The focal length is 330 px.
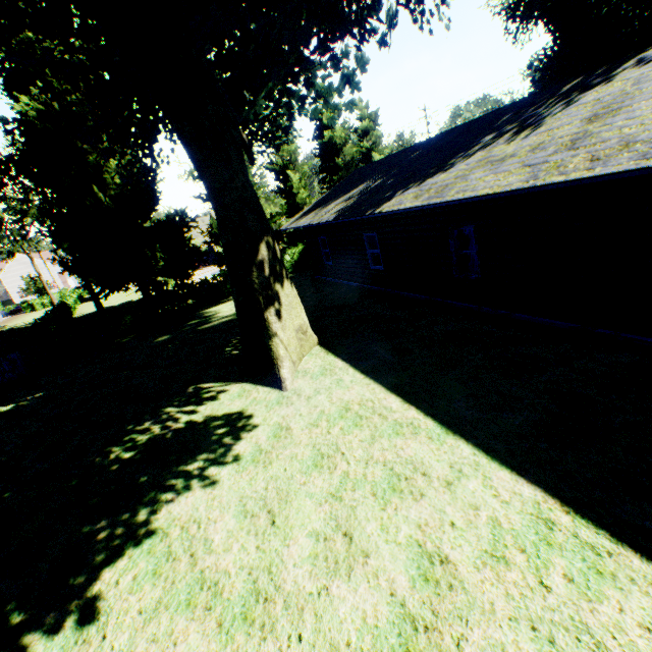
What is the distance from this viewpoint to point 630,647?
9.53 feet

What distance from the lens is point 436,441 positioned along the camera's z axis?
573 centimetres

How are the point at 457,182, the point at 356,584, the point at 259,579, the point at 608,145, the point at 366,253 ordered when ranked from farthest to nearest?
the point at 366,253 > the point at 457,182 > the point at 608,145 > the point at 259,579 > the point at 356,584

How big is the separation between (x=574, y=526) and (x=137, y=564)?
6119 mm

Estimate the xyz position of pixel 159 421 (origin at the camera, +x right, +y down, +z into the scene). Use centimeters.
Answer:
(-463, 265, 905)

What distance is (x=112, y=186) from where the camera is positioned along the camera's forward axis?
23703 millimetres

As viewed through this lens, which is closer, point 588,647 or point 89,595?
point 588,647

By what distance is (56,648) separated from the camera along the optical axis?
165 inches

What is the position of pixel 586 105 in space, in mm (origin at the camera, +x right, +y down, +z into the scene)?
(6147, -5209, 7699)

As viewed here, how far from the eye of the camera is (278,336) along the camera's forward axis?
30.5 ft

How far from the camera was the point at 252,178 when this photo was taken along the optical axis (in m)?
23.1

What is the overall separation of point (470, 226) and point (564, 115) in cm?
317

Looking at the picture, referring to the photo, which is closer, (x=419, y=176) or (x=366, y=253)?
(x=419, y=176)

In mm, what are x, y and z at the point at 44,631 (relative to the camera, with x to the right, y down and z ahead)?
(-3828, 4146, 4430)

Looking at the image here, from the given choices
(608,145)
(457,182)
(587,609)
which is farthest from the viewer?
(457,182)

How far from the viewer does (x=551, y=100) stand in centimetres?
951

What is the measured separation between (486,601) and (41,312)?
63160 millimetres

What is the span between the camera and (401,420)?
6.48m

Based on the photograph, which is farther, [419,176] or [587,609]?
[419,176]

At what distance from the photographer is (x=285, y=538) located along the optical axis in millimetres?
4766

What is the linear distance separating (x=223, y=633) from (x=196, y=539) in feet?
5.18

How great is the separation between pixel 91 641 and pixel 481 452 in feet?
19.5

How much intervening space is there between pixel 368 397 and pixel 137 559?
5.01m
